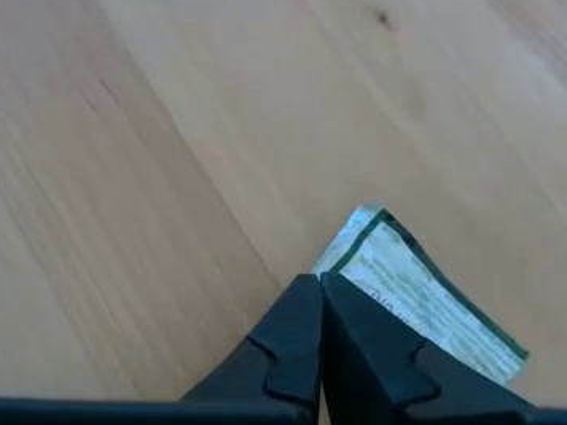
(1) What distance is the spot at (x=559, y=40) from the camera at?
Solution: About 14.8 cm.
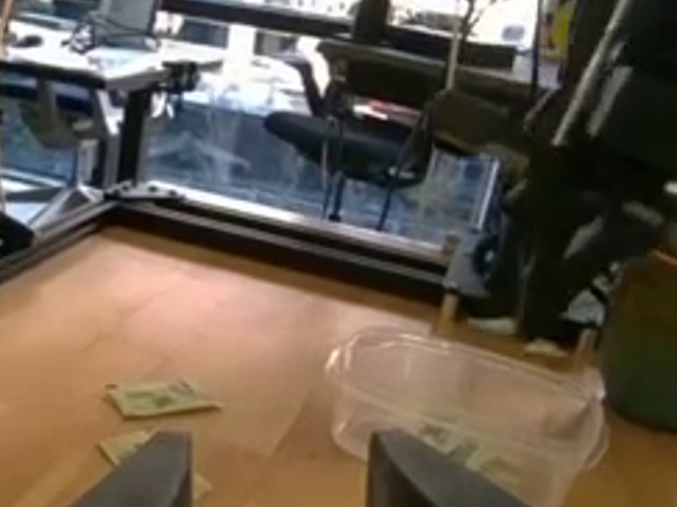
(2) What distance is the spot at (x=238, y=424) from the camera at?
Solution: About 51.7 cm.
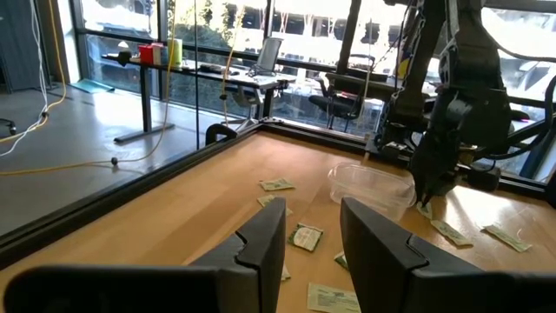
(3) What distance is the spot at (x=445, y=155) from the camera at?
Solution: About 44.9 cm.
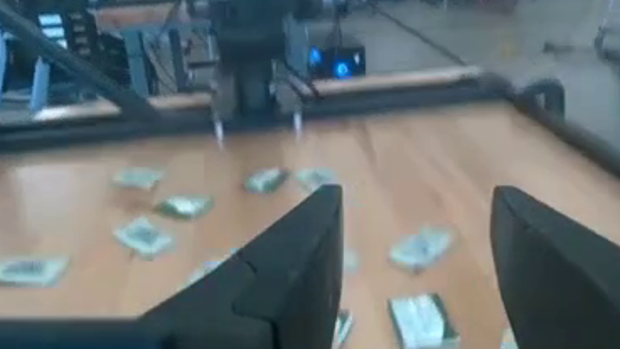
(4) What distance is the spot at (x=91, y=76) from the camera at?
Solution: About 75.8 cm.
